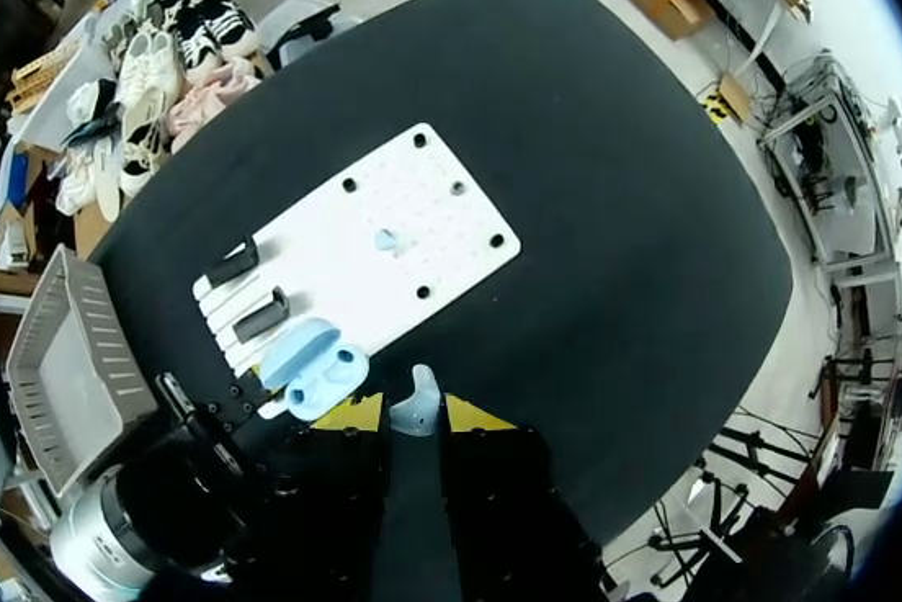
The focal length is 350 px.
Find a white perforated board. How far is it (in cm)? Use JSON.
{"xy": [414, 192], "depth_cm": 31.5}
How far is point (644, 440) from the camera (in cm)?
28.4
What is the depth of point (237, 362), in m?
0.298
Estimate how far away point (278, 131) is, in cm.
33.7
